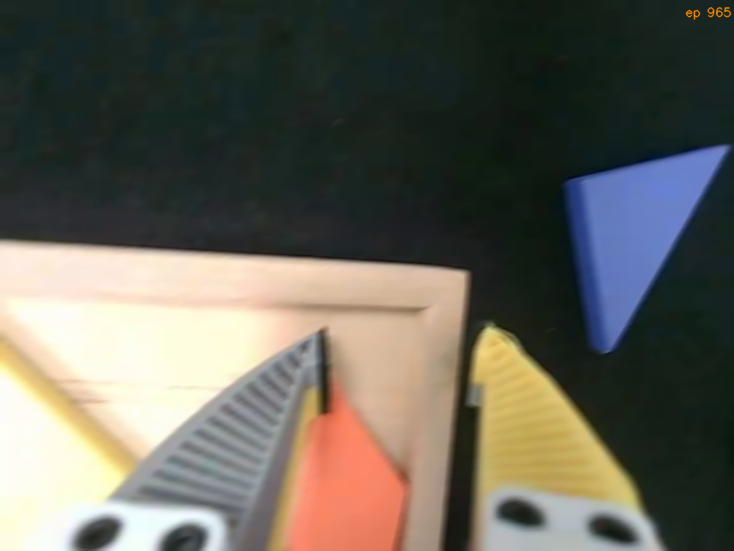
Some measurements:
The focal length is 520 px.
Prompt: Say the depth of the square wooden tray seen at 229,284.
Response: 119 millimeters

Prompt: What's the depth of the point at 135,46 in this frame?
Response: 110 millimeters

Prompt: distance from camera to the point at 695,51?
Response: 137 millimeters

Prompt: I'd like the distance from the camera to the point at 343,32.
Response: 118 millimeters

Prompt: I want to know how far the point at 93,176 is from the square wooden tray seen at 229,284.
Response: 36 millimeters

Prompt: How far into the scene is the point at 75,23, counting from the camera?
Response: 107 millimeters

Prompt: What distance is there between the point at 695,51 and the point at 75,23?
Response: 150 millimeters

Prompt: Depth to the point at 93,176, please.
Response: 111 millimeters

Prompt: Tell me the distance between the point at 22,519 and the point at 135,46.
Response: 108 millimeters

